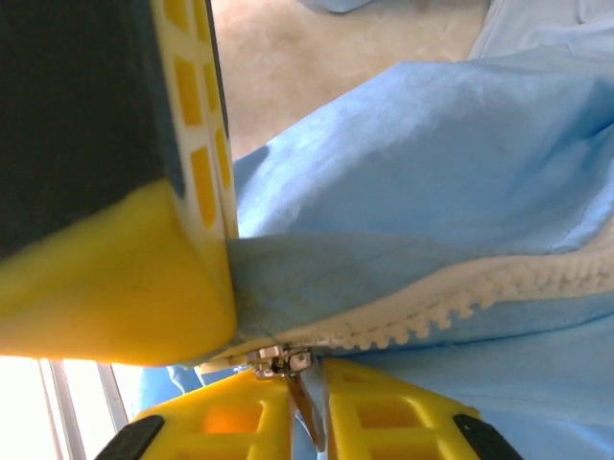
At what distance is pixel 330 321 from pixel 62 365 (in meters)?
0.236

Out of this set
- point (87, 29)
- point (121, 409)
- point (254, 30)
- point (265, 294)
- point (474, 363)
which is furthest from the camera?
point (254, 30)

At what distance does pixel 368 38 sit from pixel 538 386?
252 mm

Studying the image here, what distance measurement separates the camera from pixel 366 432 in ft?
0.197

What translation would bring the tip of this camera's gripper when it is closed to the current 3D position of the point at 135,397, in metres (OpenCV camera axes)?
(-0.100, 0.060, 0.124)

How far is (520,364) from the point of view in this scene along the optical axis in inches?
3.81

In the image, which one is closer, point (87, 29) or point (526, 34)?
point (87, 29)

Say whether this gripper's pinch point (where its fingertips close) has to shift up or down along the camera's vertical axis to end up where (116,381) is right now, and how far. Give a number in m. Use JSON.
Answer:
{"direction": "down", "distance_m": 0.053}

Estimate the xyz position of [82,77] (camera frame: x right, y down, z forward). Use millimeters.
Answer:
(-17, -12, 28)

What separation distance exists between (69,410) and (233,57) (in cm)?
26.8

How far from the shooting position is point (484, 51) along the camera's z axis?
24.3 cm

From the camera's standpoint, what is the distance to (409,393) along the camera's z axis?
2.84 inches

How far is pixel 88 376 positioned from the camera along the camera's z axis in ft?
0.749

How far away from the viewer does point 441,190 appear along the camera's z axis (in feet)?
0.344

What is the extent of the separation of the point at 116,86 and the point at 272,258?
4.3 cm

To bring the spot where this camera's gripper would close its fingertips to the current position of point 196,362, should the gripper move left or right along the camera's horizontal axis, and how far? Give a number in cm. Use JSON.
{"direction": "left", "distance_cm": 2.1}

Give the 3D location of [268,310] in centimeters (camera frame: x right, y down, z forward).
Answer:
(-0.7, 1.4, 6.8)

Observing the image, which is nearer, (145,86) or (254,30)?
(145,86)

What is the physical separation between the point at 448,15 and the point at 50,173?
0.304 metres

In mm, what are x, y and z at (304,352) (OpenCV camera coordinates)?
(-1, 25, 79)

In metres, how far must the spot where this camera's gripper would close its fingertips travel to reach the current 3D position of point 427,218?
0.052

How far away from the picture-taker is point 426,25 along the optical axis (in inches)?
10.47

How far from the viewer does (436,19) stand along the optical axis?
26.6cm

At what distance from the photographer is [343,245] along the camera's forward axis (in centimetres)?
7.2

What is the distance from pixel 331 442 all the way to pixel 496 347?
0.054 metres

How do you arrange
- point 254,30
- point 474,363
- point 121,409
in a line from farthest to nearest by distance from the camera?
1. point 254,30
2. point 121,409
3. point 474,363

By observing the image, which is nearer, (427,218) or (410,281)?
(410,281)
